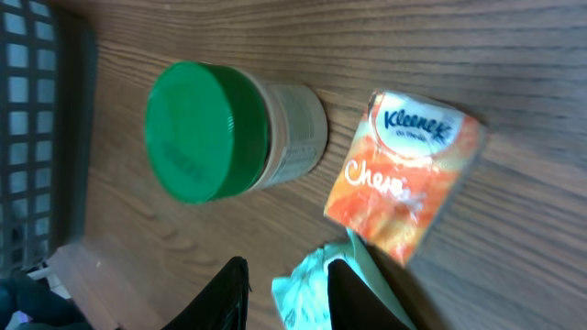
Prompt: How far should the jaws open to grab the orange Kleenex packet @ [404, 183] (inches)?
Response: Something like 2.0 inches.

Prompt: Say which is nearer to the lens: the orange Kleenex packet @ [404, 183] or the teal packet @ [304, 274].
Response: The orange Kleenex packet is closer.

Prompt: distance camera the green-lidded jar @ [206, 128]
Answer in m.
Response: It's 0.129 metres away.

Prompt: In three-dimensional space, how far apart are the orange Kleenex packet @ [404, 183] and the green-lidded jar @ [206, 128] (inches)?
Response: Roughly 3.7 inches in a straight line.

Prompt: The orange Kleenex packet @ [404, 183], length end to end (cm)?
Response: I make the orange Kleenex packet @ [404, 183] about 7.3 centimetres.

